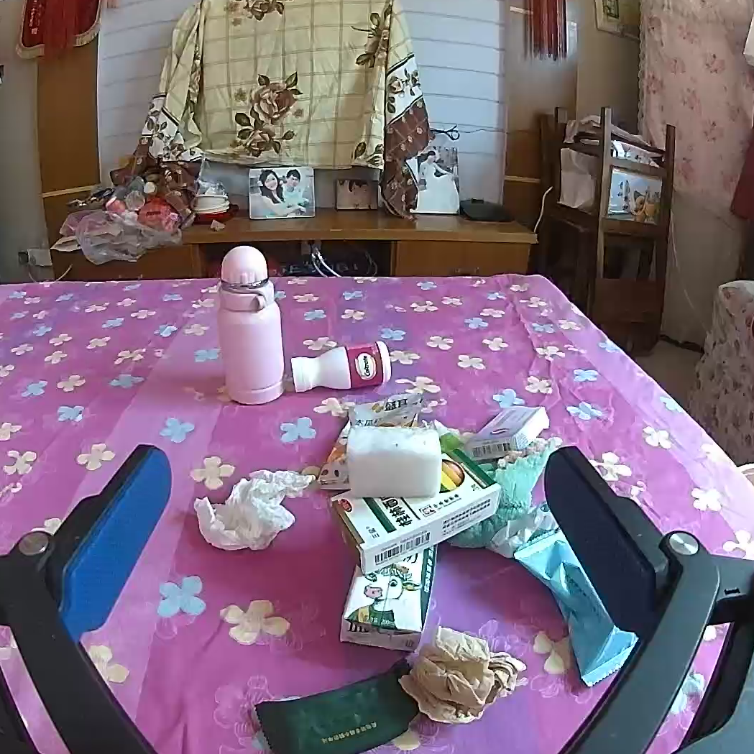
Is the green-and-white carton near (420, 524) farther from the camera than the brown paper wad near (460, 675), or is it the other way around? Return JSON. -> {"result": "green-and-white carton"}
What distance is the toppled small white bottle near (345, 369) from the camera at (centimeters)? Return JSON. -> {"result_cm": 49.0}
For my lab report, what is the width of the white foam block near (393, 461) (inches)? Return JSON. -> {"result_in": 2.3}
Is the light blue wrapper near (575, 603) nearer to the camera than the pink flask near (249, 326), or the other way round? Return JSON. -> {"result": "light blue wrapper"}
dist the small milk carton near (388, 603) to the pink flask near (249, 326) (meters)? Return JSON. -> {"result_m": 0.299}
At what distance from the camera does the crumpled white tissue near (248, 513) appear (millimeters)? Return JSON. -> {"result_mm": 296}
